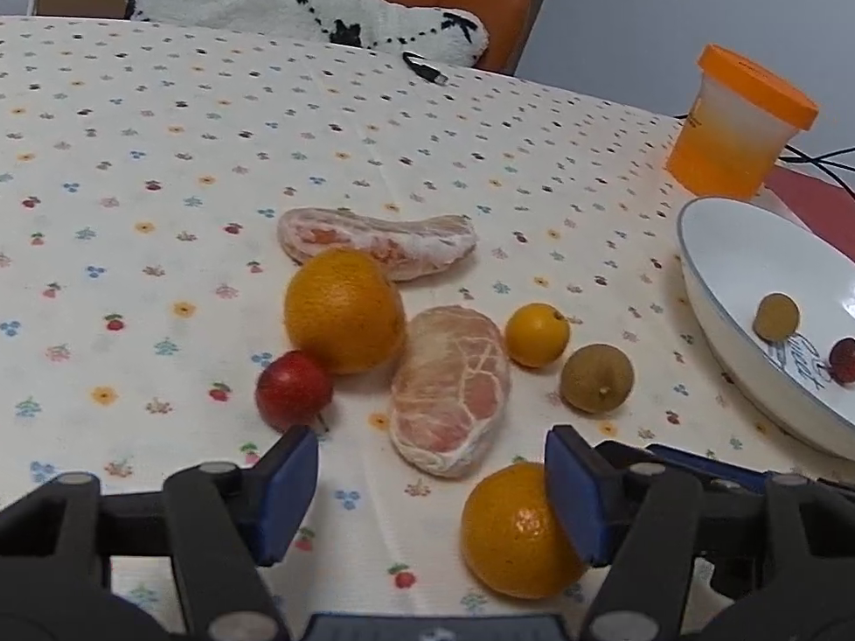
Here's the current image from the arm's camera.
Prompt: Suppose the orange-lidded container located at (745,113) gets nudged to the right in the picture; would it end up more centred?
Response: No.

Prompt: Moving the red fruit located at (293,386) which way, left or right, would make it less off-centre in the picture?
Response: Right.

